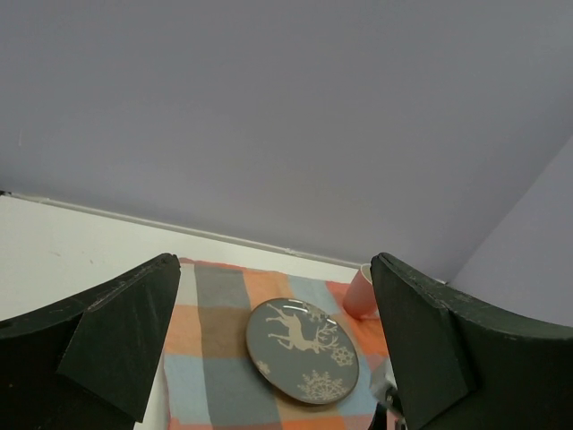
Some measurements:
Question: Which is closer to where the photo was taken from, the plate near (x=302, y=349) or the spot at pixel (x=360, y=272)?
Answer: plate near (x=302, y=349)

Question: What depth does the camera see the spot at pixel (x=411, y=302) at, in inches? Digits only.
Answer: 4.1

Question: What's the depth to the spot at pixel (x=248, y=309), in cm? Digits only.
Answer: 64.0

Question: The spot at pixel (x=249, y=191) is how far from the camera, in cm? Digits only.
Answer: 77.2

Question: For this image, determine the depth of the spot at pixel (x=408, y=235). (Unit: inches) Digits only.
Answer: 37.2

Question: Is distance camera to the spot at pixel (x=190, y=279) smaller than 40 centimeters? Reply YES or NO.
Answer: NO.

